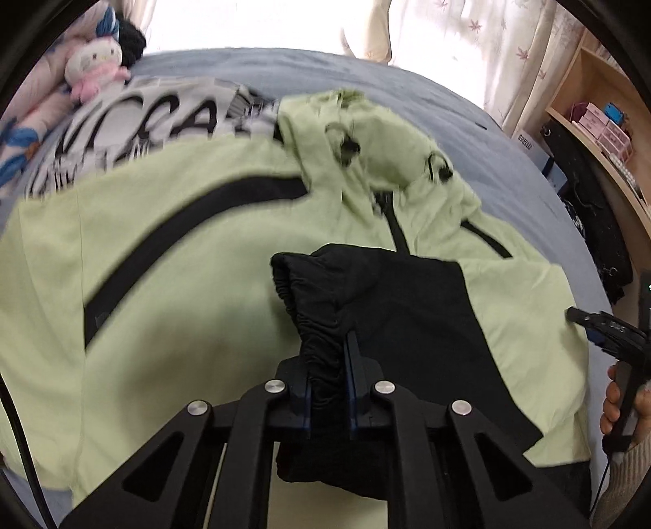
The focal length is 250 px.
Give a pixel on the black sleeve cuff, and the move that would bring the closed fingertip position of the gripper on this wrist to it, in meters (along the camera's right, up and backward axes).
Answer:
(322, 326), offset (-0.001, 0.013, 0.024)

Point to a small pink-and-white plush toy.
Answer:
(96, 67)

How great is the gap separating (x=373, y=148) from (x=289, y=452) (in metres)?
0.249

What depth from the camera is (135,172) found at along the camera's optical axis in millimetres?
129

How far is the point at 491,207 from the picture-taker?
0.302m

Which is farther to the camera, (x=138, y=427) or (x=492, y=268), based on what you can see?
(x=492, y=268)

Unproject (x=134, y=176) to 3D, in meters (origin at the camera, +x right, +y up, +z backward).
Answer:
(-0.132, 0.070, -0.127)

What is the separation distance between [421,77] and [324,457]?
1090 mm

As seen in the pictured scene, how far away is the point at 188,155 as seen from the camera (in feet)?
0.484

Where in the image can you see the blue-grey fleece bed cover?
[468, 134]

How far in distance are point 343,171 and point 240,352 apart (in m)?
0.169

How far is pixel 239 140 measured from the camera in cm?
17.5

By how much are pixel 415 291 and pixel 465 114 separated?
2.347ft

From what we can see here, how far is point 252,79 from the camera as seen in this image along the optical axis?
0.352m

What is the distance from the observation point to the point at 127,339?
0.319 feet

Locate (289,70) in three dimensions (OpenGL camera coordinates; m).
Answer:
(-0.077, 0.453, -0.411)

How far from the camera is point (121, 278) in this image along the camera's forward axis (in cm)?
10.6

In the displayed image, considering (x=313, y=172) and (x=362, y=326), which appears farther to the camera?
(x=313, y=172)

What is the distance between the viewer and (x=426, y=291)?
172 mm

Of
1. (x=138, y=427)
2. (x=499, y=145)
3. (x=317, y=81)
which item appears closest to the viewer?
(x=138, y=427)
